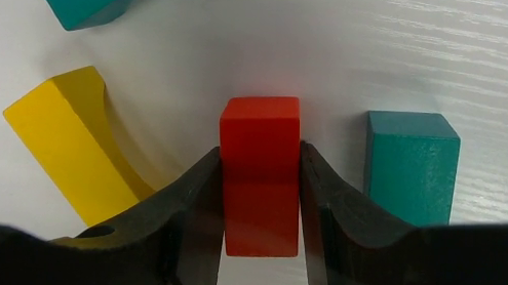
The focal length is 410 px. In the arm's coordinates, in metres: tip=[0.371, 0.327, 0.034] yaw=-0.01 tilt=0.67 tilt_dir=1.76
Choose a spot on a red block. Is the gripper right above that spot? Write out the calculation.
Red block: at (259, 127)
Where the gripper would land: (263, 154)
Gap right in the image ≈ 0.003 m
Gap up in the image ≈ 0.015 m
Image right, in the arm's axes = (cos(yaw), sin(yaw)) = (cos(-0.01), sin(-0.01)) = (1.000, -0.010)
Image up, in the arm's axes = (-sin(yaw), cos(yaw)) = (0.010, 1.000)
Move = gap right × image right + gap up × image up = 0.003 × (1.000, -0.010) + 0.015 × (0.010, 1.000) = (0.003, 0.015) m
New position = tip + move = (0.371, 0.327) + (0.003, 0.015) = (0.374, 0.342) m
Distance to move = √(0.003² + 0.015²) = 0.015 m
Lined up (within 0.02 m)? 0.015 < 0.02, so yes
